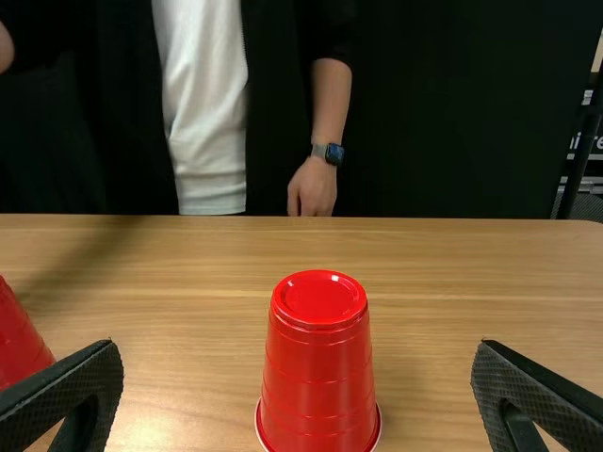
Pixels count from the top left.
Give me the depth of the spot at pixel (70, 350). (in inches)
The depth is 13.9 in.

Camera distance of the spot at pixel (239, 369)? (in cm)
32.9 cm.

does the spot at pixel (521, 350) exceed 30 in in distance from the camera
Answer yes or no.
no

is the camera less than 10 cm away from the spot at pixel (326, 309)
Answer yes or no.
no

